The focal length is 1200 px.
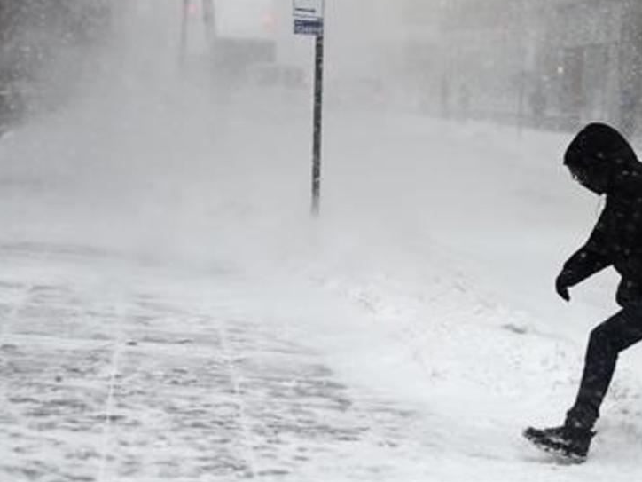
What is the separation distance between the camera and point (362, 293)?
9.73 m

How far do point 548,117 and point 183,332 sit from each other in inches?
1259

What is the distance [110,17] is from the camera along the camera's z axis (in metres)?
53.6

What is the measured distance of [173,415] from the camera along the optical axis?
6024 millimetres

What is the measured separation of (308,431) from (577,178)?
70.5 inches

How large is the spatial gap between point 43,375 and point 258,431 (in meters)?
1.43

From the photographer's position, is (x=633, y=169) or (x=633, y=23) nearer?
(x=633, y=169)

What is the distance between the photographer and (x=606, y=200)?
5.50 metres

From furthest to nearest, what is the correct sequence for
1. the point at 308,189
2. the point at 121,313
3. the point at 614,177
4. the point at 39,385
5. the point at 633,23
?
the point at 633,23, the point at 308,189, the point at 121,313, the point at 39,385, the point at 614,177

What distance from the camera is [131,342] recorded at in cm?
768

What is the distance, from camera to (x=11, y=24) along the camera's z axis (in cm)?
2733

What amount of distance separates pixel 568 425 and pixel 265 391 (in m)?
1.83

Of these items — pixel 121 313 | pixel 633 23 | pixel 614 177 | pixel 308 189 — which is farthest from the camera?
pixel 633 23

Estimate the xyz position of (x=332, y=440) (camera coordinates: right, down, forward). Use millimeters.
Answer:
(54, 956, 5778)

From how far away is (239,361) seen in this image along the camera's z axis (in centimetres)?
737

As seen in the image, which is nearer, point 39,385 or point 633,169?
point 633,169

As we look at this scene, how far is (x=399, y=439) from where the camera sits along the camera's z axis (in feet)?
19.2

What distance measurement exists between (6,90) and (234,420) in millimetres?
20643

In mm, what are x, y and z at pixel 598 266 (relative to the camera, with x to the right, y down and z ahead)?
(1277, 119, 5480)

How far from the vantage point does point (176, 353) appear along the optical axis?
24.4ft

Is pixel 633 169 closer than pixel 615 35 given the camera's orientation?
Yes

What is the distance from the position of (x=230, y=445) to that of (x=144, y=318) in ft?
10.1

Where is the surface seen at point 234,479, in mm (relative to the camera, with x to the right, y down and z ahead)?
(-361, 1001, 5086)
